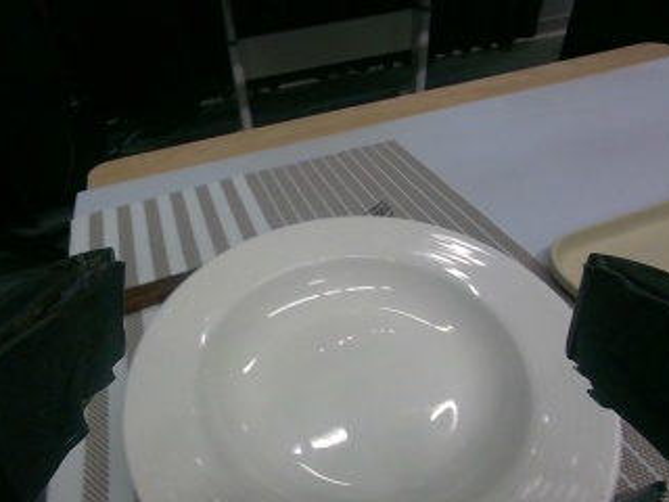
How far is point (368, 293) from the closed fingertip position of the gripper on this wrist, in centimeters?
15.8

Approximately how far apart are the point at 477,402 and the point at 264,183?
253mm

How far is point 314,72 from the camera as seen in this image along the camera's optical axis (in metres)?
1.692

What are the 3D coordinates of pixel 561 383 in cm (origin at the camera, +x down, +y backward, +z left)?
(5.7, -20.2, -9.8)

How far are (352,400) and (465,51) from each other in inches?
92.64

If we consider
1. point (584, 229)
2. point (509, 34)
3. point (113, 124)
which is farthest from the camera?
point (509, 34)

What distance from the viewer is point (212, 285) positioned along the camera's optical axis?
9.94 inches

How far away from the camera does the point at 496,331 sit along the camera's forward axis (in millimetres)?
234

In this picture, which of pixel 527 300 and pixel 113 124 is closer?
pixel 527 300

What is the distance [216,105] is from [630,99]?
1628 millimetres

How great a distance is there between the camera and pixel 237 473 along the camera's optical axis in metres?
0.187

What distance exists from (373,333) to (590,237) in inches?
6.57

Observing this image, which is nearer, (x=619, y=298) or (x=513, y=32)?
(x=619, y=298)

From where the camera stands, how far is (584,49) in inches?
54.01

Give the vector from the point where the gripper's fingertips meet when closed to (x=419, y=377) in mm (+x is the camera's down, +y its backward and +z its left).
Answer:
(57, -120, -41)

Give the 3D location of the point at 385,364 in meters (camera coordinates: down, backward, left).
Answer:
(0.060, -0.240, -0.026)

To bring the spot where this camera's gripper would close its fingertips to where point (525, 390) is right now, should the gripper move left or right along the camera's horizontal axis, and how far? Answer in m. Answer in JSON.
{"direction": "right", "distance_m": 0.083}

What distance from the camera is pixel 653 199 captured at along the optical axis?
0.355 meters

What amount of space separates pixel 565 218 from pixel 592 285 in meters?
0.283

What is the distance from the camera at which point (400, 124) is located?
1.541ft

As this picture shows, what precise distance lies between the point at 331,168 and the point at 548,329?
9.51 inches

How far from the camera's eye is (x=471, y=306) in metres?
0.248

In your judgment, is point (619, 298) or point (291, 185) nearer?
point (619, 298)

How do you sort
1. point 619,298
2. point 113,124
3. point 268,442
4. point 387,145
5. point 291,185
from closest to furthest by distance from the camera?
point 619,298 < point 268,442 < point 291,185 < point 387,145 < point 113,124

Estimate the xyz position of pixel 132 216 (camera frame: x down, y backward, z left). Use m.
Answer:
(-0.029, -0.364, 0.167)

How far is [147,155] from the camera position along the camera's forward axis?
49.0 centimetres

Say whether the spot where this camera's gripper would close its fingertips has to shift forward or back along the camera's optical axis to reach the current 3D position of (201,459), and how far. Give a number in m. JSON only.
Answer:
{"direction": "forward", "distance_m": 0.072}
